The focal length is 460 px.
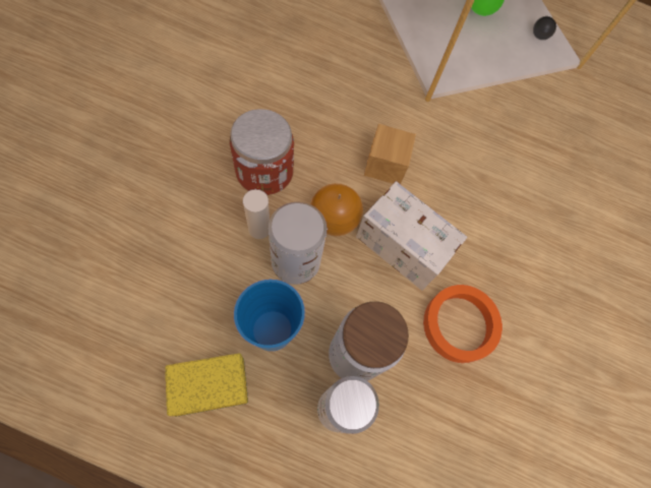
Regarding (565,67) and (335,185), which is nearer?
(335,185)

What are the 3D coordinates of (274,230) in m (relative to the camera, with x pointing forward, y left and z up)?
(0.515, 0.057, 0.015)

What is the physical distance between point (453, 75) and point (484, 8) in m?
0.143

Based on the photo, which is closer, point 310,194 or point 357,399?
point 357,399

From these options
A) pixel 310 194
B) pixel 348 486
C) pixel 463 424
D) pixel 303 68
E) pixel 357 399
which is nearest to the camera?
pixel 357 399

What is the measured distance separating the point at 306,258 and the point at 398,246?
127mm

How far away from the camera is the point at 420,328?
2.003 ft

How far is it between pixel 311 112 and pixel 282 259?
0.296m

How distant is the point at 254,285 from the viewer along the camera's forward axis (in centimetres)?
51.3

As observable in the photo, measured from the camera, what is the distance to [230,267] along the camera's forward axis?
622 millimetres

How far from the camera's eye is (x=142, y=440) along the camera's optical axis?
53.9 centimetres

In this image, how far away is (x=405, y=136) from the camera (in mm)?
655

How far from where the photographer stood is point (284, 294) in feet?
1.771

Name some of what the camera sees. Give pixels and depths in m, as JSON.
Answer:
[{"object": "cylinder", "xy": [256, 214], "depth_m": 0.565}, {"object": "jar", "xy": [262, 150], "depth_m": 0.580}, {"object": "can", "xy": [296, 242], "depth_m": 0.512}]

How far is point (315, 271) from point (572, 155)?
0.480 m

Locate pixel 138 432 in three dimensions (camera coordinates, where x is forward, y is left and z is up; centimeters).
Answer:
(54.1, 21.4, -21.7)

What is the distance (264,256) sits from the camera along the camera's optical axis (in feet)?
2.072

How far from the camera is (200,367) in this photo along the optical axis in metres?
0.535
